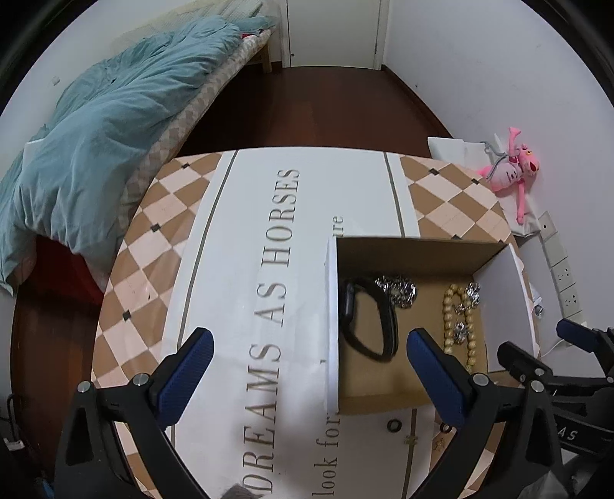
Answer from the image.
Quick one: the spot at pixel (188, 85) nearer the lens than the spot at pixel (275, 327)?
no
Does the spot at pixel (434, 430) lie farther from the camera than the spot at pixel (121, 336)?
no
If I'm looking through this camera, how far away is the spot at pixel (231, 348)?
19.6 cm
Check whether the distance from the camera to the spot at pixel (392, 387) is below 40 cm.
yes
Distance of the spot at pixel (188, 85) relative to the spot at pixel (121, 336)?
56.2 cm
Say the depth of the spot at pixel (180, 343).
19.7 cm
how far between the spot at pixel (392, 387) and the spot at pixel (434, 430)
6.8 cm
